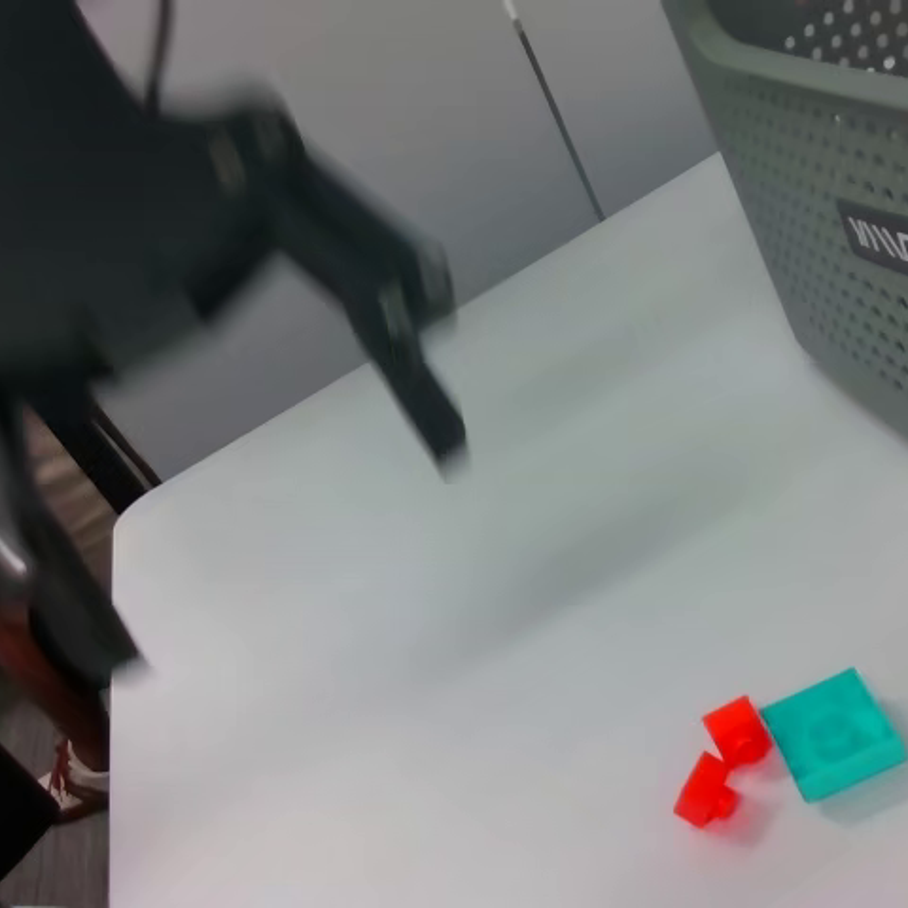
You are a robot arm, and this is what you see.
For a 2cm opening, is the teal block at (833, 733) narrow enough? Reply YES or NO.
NO
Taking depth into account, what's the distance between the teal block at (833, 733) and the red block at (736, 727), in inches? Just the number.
1.1
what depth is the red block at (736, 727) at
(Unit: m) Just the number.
0.346
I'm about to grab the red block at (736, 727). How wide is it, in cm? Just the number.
1.5
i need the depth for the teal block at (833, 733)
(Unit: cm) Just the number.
33.4
